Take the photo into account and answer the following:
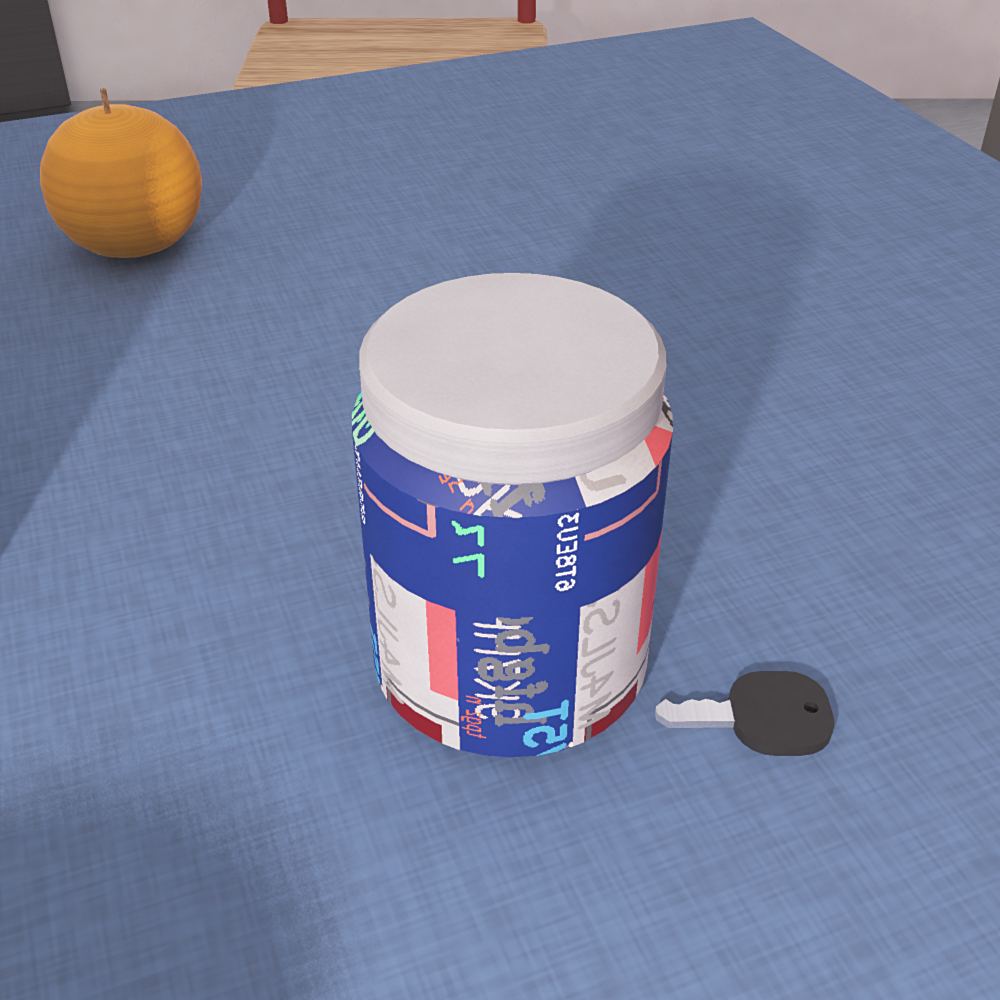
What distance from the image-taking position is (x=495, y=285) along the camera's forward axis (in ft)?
1.002

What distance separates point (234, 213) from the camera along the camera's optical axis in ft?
1.887

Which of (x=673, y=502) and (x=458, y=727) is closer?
(x=458, y=727)

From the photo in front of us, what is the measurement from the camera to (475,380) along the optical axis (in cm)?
27.2

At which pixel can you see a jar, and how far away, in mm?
[511,508], 267 mm

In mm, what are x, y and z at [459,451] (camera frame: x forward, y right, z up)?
(262, -9, 10)

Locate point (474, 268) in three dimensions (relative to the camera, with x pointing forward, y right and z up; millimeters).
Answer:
(534, -11, 101)

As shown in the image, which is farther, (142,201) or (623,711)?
(142,201)

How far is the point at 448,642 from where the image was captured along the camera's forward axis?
296 mm

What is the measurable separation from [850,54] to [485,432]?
282.2cm

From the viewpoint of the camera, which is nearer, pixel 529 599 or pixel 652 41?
pixel 529 599

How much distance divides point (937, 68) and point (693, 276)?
2603 mm

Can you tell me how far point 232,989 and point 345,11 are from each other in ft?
8.934

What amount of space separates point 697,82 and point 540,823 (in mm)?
521

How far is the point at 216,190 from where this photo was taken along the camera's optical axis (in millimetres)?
594

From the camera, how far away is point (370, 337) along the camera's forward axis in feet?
0.940

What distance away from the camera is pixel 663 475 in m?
0.290

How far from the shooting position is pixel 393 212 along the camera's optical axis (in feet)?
1.890
